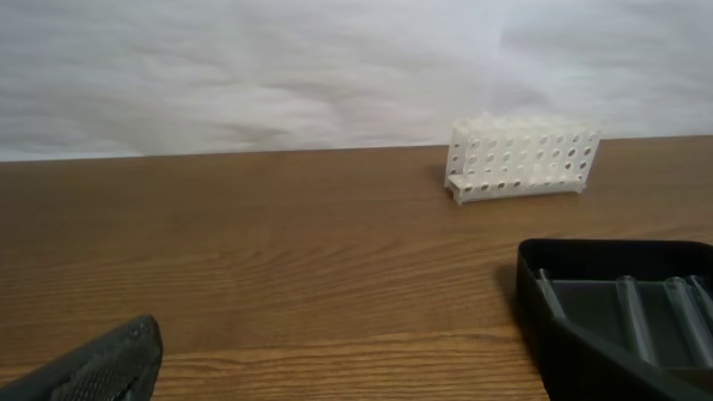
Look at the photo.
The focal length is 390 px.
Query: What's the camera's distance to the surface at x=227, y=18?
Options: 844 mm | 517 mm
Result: 517 mm
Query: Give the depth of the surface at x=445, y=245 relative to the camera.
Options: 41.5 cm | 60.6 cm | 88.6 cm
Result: 41.5 cm
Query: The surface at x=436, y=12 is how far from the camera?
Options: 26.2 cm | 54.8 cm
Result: 54.8 cm
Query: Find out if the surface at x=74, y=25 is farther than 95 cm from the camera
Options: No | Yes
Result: No
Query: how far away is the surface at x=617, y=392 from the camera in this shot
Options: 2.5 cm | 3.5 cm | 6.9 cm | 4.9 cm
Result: 6.9 cm
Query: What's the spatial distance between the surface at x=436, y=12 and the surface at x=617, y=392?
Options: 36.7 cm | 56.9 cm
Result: 56.9 cm
